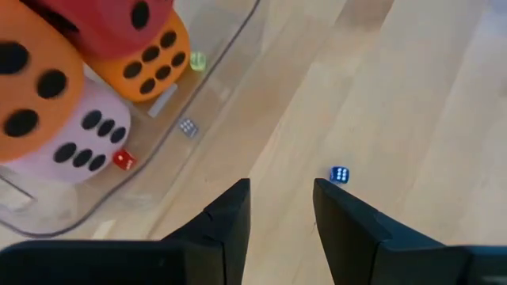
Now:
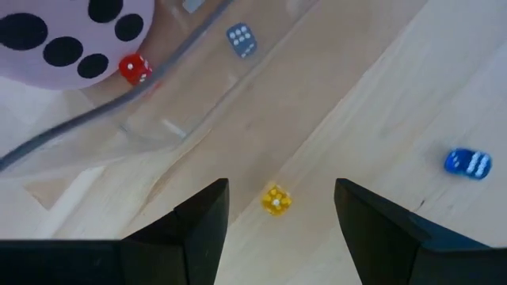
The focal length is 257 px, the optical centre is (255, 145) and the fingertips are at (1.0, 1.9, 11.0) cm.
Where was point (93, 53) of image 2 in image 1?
[98, 154]
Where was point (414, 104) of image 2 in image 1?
[303, 146]
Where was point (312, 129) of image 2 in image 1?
[245, 175]
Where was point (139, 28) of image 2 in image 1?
[123, 134]
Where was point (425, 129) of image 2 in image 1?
[313, 160]
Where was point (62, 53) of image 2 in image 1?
[82, 158]
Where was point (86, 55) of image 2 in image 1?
[94, 156]
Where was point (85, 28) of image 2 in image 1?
[96, 142]
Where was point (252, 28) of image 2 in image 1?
[194, 119]
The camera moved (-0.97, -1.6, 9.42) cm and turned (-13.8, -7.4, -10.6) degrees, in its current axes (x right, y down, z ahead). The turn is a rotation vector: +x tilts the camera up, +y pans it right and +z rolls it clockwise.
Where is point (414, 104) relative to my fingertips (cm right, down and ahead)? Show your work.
In image 1: (303, 146)
Lens distortion: small
Corrected for the turn = (303, 146) rotated by (13.8, 7.4, 10.6) degrees = (345, 95)
Shift in x = 345 - 414 = -69 px
Pixels from centre = 345 - 255 = 90 px
Depth = (focal length * move right - pixels from centre * move ahead) / shift = (257 * (-0.97) - 90 * 9.42) / (-69) = (-249.29 - 847.8) / (-69) = -1097.09 / (-69) = 15.9 cm
Right of the camera = (x - centre x) * depth / focal length = (414 - 255) * 15.9 / 257 = 9.8 cm
Down from the camera = (y - centre y) * depth / focal length = (104 - 145) * 15.9 / 257 = -2.5 cm
Offset = (right, down, depth) - fingertips = (9.8, -2.5, 15.9) - (1.0, 1.9, 11.0) = (8.8, -4.4, 4.9) cm
Between the fingers? no
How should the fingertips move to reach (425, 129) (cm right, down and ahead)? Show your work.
In image 1: (313, 160)
Lens distortion: small
Corrected for the turn = (313, 160) rotated by (13.8, 7.4, 10.6) degrees = (352, 111)
Shift in x = 352 - 425 = -73 px
Pixels from centre = 352 - 255 = 97 px
Depth = (focal length * move right - pixels from centre * move ahead) / shift = (257 * (-0.97) - 97 * 9.42) / (-73) = (-249.29 - 913.74) / (-73) = -1163.03 / (-73) = 15.9 cm
Right of the camera = (x - centre x) * depth / focal length = (425 - 255) * 15.9 / 257 = 10.5 cm
Down from the camera = (y - centre y) * depth / focal length = (129 - 145) * 15.9 / 257 = -1.0 cm
Offset = (right, down, depth) - fingertips = (10.5, -1.0, 15.9) - (1.0, 1.9, 11.0) = (9.5, -2.9, 4.9) cm
Between the fingers? no
